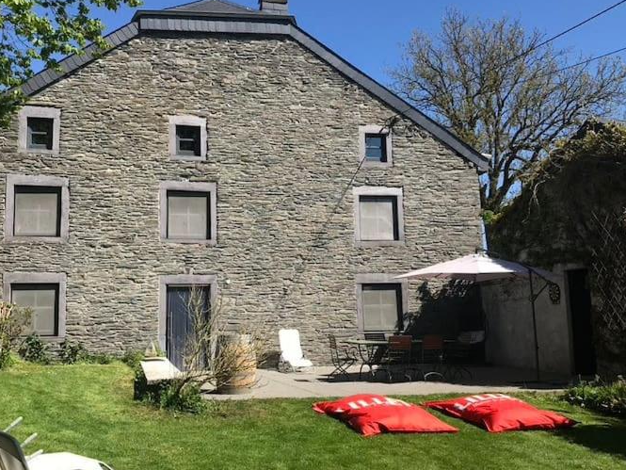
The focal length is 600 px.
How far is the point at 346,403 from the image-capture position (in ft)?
25.4

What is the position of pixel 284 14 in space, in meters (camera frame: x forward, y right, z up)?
(16.05, -0.76, 5.86)

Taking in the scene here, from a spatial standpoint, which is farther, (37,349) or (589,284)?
(37,349)

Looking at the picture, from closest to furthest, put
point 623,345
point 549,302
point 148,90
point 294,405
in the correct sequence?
1. point 294,405
2. point 623,345
3. point 549,302
4. point 148,90

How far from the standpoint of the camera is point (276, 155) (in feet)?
49.4

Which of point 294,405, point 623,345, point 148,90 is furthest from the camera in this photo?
point 148,90

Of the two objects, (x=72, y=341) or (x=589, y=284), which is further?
(x=72, y=341)

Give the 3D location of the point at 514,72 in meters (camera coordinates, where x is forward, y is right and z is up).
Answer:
(23.62, 7.77, 6.25)

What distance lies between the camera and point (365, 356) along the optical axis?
14.7 m

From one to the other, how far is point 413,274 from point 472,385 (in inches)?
101

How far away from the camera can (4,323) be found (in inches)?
439

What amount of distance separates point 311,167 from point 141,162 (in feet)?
13.7

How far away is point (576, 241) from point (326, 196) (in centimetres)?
611

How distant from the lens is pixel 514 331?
1348 cm

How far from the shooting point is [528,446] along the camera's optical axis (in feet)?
20.8

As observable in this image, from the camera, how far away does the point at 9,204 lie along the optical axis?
13.1 metres

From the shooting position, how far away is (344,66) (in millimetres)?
15899

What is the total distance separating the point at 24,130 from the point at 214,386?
318 inches

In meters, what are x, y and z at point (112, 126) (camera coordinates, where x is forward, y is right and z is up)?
(14.09, -4.77, 2.57)

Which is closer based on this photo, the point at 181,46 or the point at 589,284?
the point at 589,284

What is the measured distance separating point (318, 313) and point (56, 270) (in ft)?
20.2

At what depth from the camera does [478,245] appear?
15.6 meters

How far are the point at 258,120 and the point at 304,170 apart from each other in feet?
5.69
